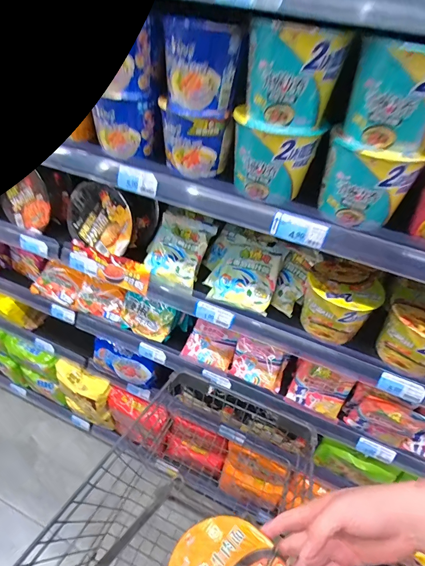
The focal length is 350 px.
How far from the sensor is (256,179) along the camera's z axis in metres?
0.53

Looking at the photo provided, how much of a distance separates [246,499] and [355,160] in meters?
1.08

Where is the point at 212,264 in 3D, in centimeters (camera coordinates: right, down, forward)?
(-0.1, -4.2, 79.9)

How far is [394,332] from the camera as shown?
60.7 centimetres

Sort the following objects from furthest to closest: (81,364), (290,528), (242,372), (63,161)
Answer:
(81,364) → (242,372) → (63,161) → (290,528)

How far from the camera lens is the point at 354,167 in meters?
0.46

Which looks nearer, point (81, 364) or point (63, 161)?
point (63, 161)

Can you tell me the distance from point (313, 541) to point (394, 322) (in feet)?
1.24

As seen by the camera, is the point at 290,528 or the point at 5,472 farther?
the point at 5,472

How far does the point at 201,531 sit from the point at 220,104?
577 mm

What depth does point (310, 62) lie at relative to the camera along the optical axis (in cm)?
41.6

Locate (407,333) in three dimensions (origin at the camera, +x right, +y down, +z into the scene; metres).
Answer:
(0.325, 0.085, 0.580)

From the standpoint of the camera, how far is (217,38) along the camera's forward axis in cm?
45.6

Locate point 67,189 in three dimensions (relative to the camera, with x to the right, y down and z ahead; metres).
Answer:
(-0.347, -0.223, 0.828)

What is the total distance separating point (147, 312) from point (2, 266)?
50.6 cm

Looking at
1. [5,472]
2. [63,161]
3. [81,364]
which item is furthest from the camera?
[5,472]

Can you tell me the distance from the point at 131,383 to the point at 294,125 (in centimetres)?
81.9

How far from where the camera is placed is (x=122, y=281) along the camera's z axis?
780 millimetres

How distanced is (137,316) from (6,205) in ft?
1.37

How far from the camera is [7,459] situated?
1.28 meters

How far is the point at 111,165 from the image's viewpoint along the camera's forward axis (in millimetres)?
628

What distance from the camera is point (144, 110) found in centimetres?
57.0

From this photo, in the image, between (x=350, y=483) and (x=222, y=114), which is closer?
(x=222, y=114)
